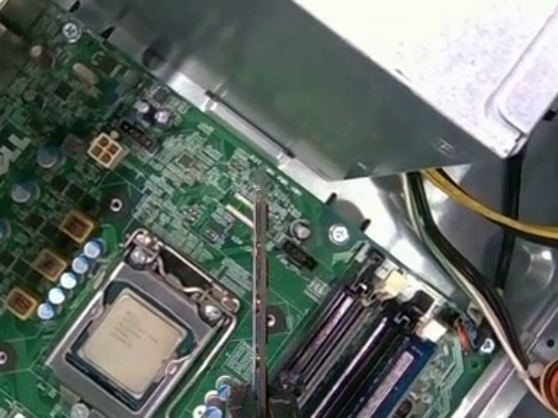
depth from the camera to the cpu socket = 222 mm
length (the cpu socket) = 70 mm
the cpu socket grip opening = 50 mm
